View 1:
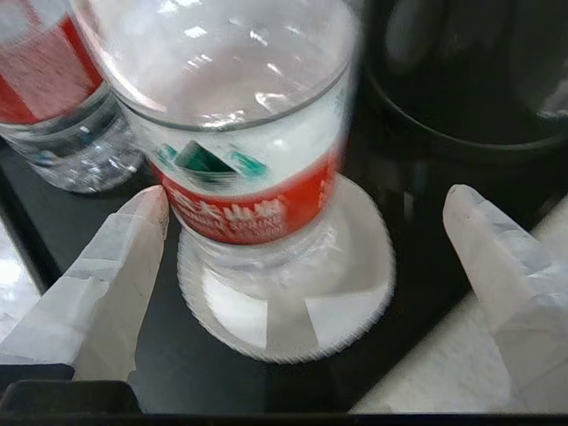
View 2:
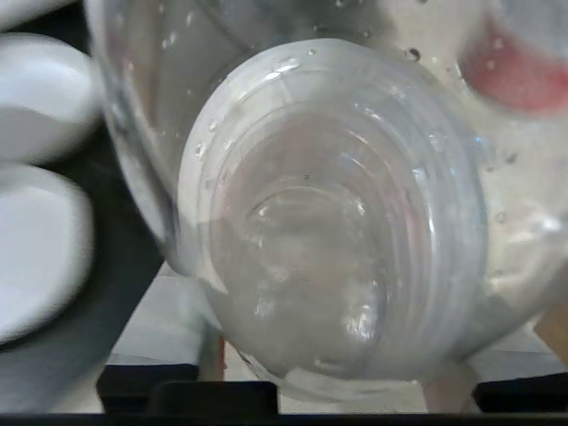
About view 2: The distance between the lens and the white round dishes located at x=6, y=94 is 258 mm.
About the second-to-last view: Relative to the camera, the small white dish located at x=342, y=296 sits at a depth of 194 mm.
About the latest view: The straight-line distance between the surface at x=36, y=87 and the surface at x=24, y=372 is 188 mm.
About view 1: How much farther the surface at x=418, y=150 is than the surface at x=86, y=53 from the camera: 71 mm.
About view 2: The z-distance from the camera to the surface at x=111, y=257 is 221 mm.
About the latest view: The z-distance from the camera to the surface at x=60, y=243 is 212 mm.
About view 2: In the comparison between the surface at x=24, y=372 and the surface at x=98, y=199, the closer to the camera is the surface at x=24, y=372.
